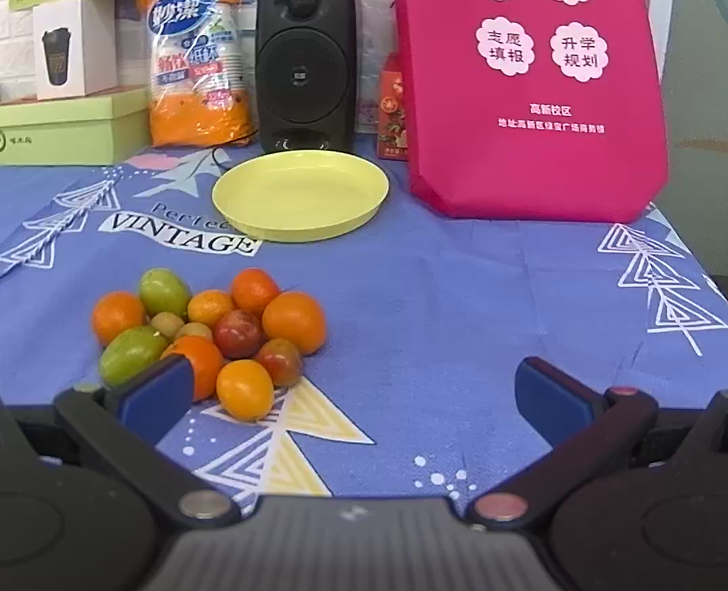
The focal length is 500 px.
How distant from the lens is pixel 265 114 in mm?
587

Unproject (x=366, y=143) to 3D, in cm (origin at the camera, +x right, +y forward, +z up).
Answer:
(0.3, 65.7, 20.5)

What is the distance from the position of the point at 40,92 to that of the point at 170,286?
0.511 m

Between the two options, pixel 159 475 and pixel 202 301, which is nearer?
pixel 159 475

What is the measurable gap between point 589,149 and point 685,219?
15.41 inches

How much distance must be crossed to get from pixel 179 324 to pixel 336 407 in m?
0.123

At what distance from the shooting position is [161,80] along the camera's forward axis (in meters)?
0.599

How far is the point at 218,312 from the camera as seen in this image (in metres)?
0.337

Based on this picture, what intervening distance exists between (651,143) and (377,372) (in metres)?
0.414

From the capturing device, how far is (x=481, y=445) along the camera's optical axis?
0.260 metres

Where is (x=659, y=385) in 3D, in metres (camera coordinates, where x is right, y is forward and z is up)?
(0.200, 0.298, -0.067)

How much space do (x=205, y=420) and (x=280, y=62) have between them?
1.468 feet

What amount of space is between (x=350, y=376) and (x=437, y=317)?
93 millimetres

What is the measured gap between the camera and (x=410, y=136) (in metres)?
0.496

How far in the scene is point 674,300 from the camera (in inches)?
15.08

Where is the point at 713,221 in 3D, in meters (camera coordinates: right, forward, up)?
(0.616, 0.724, 0.111)

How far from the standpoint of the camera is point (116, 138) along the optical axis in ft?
1.901

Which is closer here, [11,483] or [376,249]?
[11,483]

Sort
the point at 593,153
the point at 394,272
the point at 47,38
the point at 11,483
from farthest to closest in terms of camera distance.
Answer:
the point at 47,38, the point at 593,153, the point at 394,272, the point at 11,483

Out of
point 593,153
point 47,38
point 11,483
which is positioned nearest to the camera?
point 11,483

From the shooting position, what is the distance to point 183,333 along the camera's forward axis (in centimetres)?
30.9

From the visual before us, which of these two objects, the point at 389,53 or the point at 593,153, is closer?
the point at 593,153

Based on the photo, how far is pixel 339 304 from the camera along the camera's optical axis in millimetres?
380
